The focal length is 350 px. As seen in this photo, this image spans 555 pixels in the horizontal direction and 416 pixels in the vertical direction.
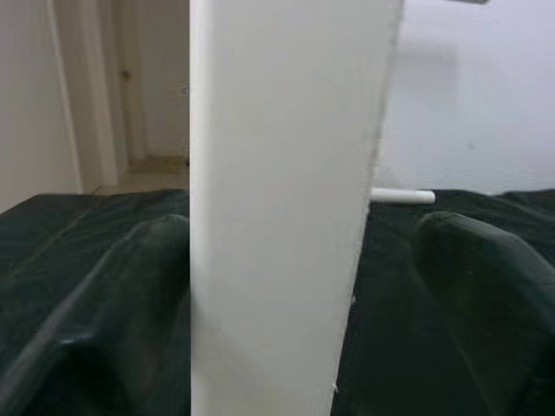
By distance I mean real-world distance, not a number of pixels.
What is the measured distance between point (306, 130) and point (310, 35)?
1.7 cm

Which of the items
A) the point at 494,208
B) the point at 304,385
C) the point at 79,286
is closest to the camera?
the point at 79,286

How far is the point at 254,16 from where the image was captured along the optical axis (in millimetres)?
62

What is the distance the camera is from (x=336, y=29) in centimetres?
6.3

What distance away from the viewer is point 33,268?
37.3cm

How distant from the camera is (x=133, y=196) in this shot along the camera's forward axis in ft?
2.068

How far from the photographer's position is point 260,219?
0.243ft

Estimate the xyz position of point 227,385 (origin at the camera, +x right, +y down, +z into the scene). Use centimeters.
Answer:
(-1.3, 4.4, 8.7)

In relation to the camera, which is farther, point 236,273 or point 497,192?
point 497,192

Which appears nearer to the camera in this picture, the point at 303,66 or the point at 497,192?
the point at 303,66

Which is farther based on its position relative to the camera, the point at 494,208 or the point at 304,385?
the point at 494,208

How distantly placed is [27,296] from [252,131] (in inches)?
13.67

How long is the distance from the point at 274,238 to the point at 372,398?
0.194 meters

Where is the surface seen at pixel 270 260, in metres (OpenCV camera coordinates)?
(-0.002, 0.012, 0.077)

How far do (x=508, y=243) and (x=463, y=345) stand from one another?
25 mm

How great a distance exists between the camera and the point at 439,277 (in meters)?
0.083

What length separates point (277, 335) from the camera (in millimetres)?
83

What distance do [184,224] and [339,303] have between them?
0.139 ft

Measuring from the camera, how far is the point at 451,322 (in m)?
0.079

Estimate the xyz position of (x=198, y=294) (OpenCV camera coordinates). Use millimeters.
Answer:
(-18, 20, 79)

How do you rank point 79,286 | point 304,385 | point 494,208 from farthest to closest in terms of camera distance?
point 494,208, point 304,385, point 79,286

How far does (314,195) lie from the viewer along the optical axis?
73mm

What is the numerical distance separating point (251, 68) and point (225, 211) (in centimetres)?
2.8
